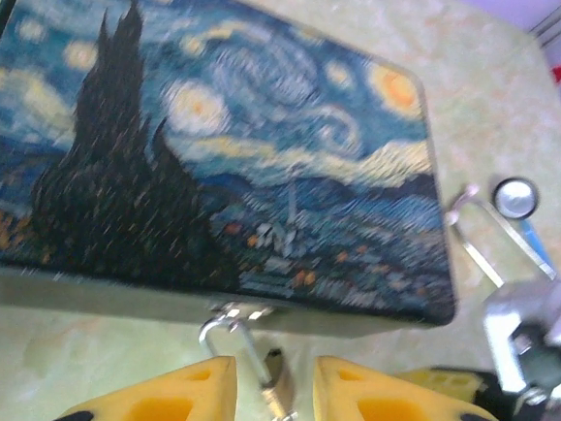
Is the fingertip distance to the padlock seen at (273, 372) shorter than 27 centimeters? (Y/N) Y.
